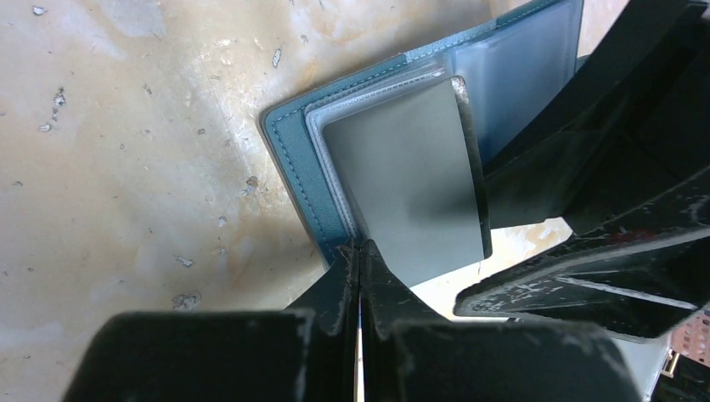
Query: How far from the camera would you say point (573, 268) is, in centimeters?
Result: 12.0 centimeters
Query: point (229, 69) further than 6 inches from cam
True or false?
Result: false
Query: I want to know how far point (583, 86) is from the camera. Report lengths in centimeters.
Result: 13.7 centimeters
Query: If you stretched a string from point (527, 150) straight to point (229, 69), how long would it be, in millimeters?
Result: 111 millimeters
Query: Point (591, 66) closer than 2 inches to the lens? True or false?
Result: false
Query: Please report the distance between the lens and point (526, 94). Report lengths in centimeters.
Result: 15.4 centimeters
